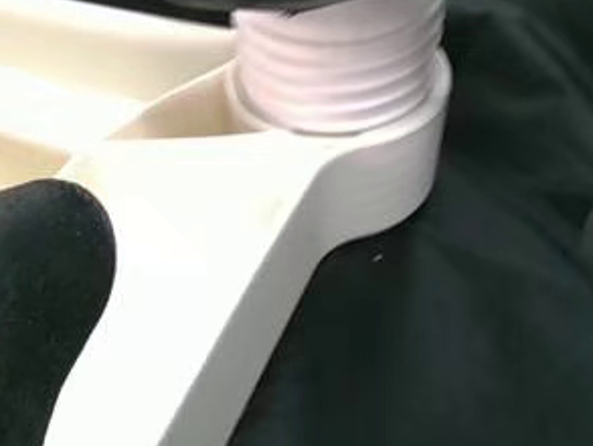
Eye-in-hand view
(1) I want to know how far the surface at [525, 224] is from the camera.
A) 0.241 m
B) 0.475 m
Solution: A) 0.241 m
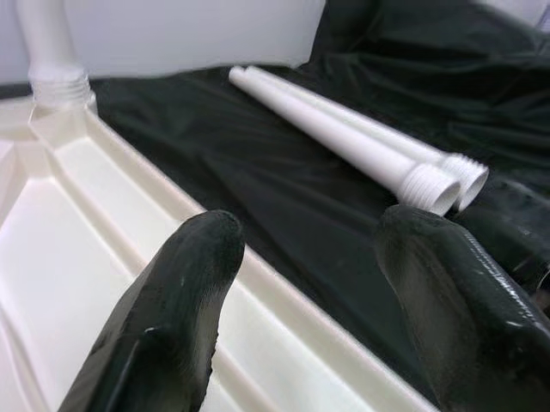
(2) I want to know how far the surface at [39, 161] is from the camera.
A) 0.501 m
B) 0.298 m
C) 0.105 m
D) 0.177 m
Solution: B) 0.298 m
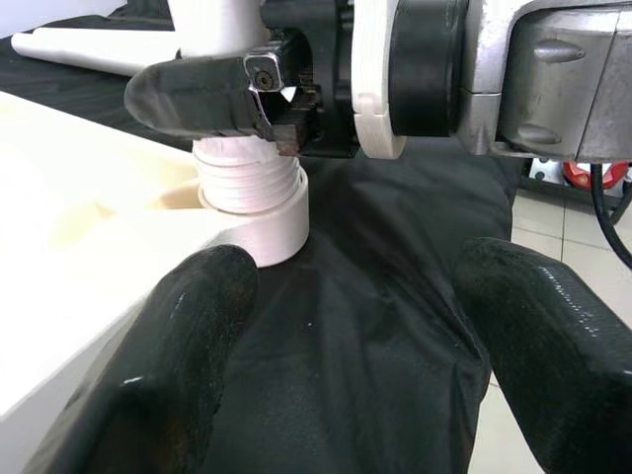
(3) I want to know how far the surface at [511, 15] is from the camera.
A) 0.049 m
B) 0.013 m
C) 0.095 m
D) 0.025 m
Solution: C) 0.095 m
